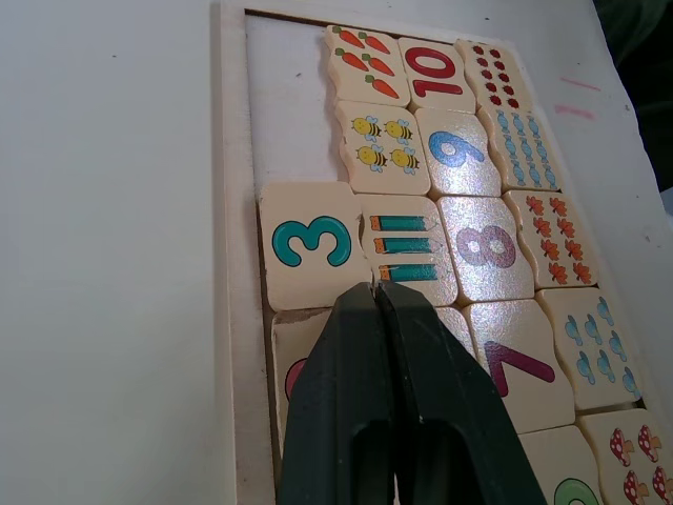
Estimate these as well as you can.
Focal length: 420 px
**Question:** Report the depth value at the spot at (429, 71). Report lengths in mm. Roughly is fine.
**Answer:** 157mm

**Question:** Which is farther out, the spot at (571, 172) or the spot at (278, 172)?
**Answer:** The spot at (571, 172)

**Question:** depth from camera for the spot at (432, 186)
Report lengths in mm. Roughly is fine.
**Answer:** 134mm

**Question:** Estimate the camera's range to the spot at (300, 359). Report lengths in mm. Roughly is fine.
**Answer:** 98mm

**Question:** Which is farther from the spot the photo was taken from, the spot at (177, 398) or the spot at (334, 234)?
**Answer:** The spot at (334, 234)

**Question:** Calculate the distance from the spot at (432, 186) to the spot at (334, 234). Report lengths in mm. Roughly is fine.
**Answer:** 41mm

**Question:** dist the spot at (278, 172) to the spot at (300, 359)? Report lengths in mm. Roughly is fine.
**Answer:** 55mm

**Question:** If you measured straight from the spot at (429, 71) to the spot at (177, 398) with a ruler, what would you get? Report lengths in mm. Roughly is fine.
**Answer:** 140mm

